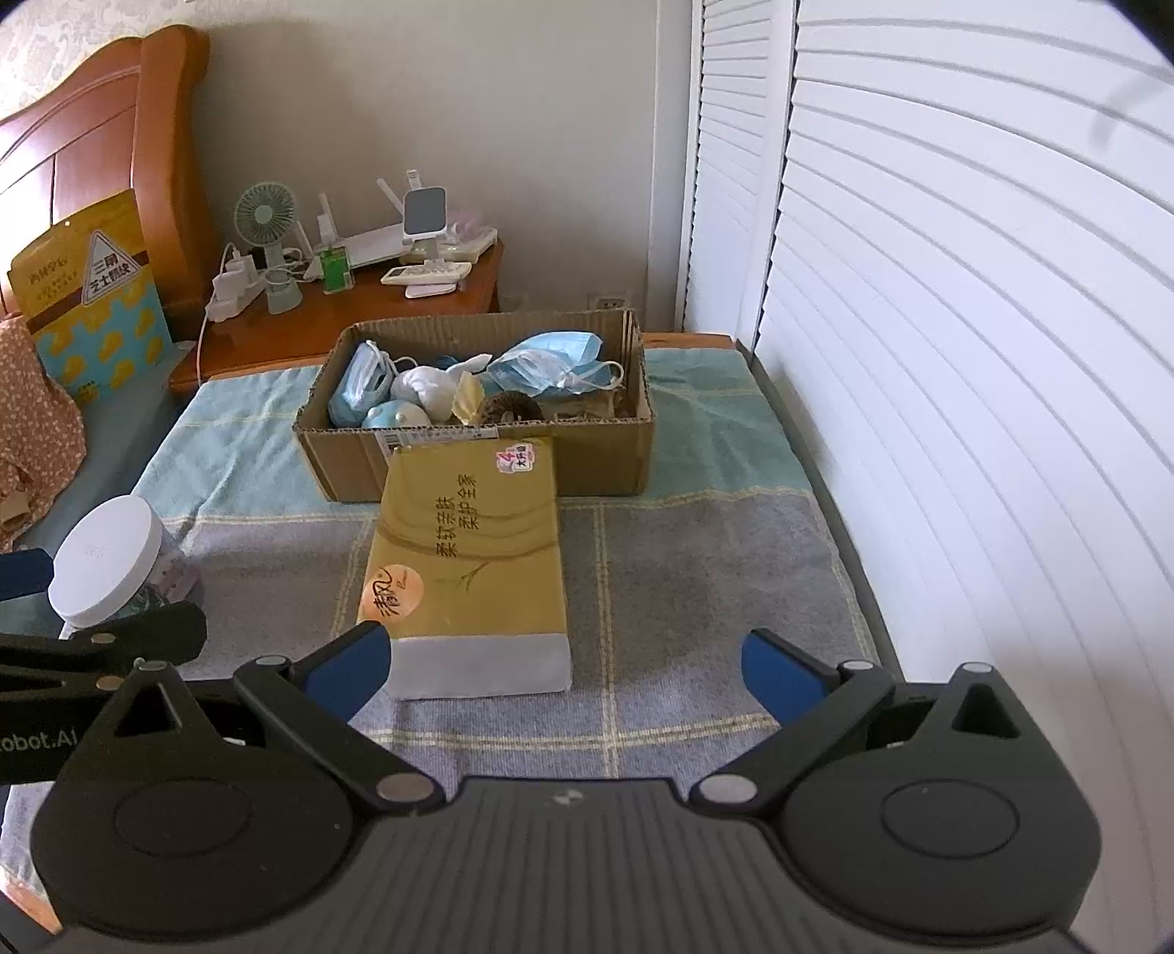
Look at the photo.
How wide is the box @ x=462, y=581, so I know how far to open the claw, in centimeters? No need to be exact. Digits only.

9

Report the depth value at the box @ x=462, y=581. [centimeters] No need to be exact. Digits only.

24

